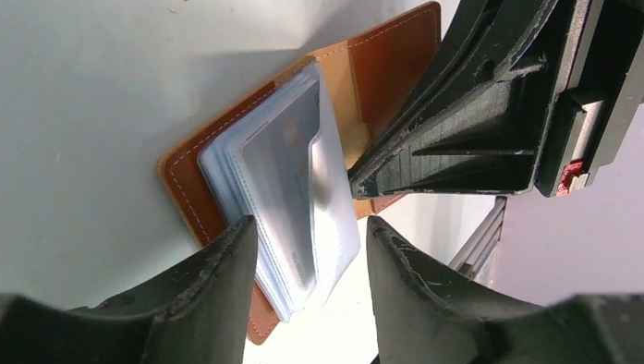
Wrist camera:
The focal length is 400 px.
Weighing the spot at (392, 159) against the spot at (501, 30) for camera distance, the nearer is the spot at (501, 30).
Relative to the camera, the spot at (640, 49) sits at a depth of 127mm.
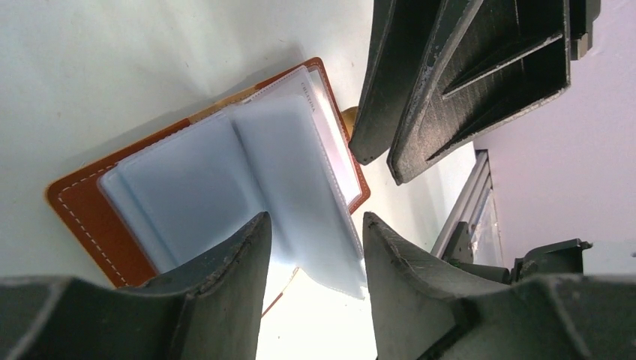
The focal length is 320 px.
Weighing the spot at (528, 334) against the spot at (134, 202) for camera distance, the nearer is the spot at (528, 334).
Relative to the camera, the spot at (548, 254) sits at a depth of 316mm.
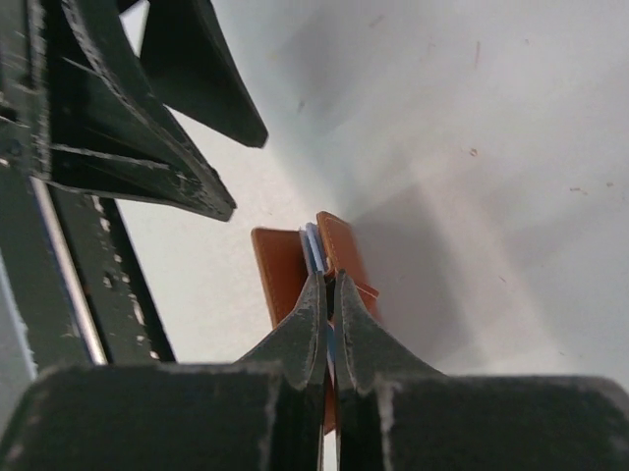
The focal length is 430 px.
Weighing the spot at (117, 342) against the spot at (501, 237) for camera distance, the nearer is the spot at (501, 237).
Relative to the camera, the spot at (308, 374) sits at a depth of 69mm.
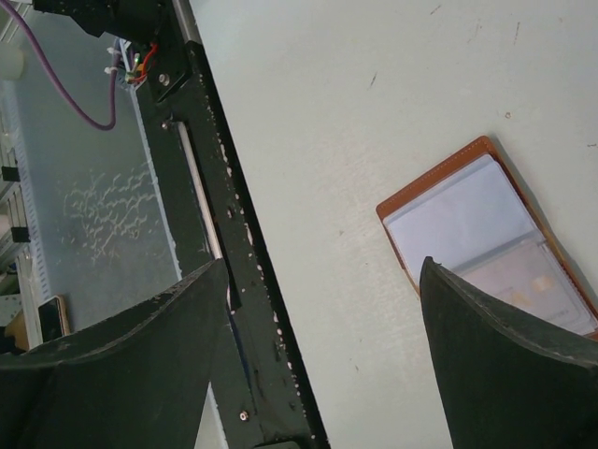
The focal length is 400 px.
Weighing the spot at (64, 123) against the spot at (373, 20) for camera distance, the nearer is the spot at (373, 20).
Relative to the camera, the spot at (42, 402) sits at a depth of 55mm.
